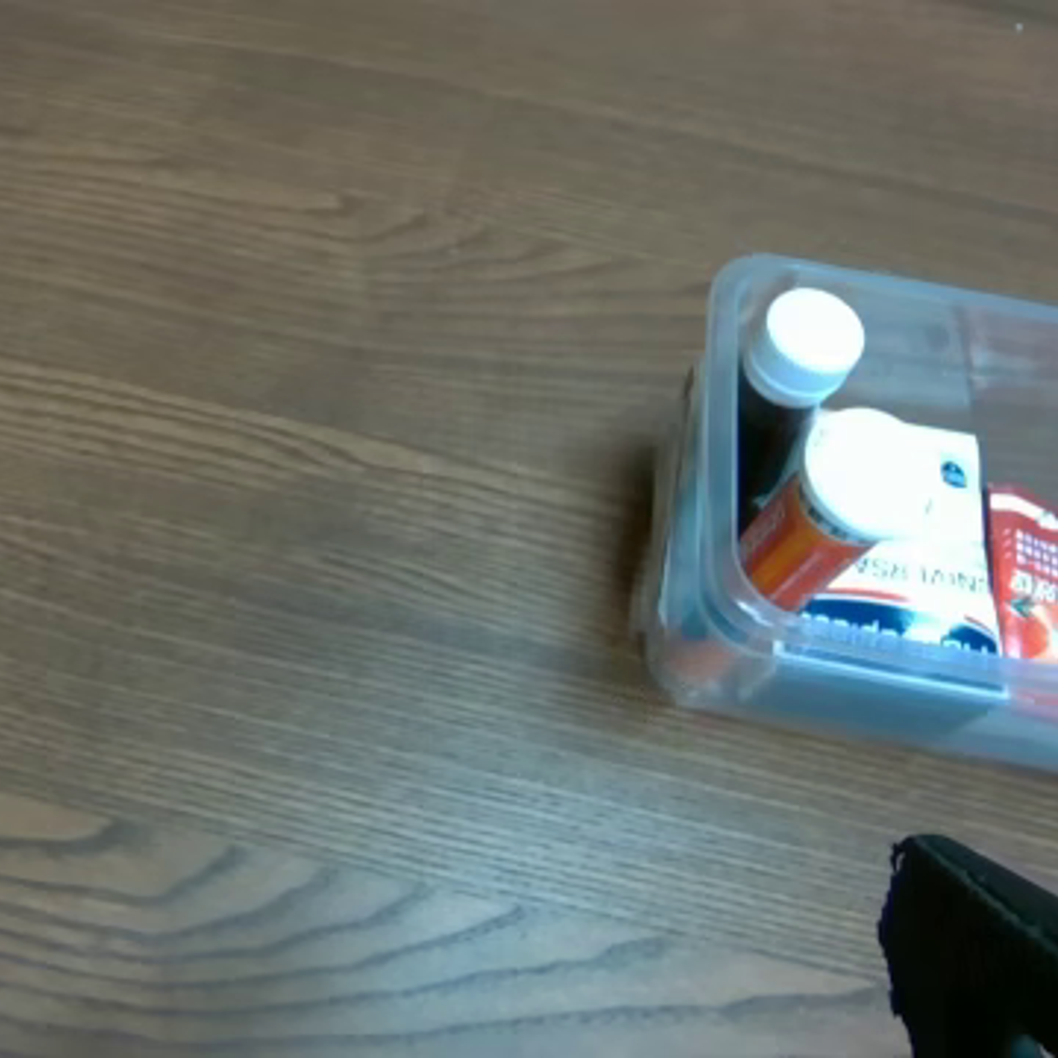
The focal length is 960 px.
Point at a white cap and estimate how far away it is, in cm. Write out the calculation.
Location: (806, 351)
Endpoints: (778, 404), (833, 294)
Span in pixels = √((833 - 778)² + (404 - 294)²) = 123 px
Real span ≈ 3.6 cm
Distance = focal length · real span / span in pixels = 960 · 3.6 / 123 = 28.1 cm
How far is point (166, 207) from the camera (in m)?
0.422
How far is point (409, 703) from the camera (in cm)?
33.4
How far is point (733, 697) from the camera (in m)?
0.318
